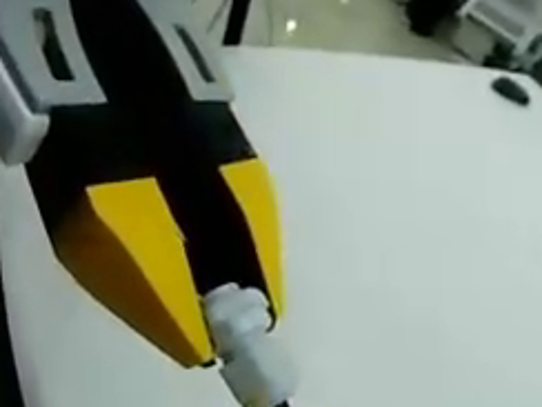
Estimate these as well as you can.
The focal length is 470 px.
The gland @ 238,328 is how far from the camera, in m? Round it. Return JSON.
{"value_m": 0.11}
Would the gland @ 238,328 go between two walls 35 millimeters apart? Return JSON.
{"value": true}
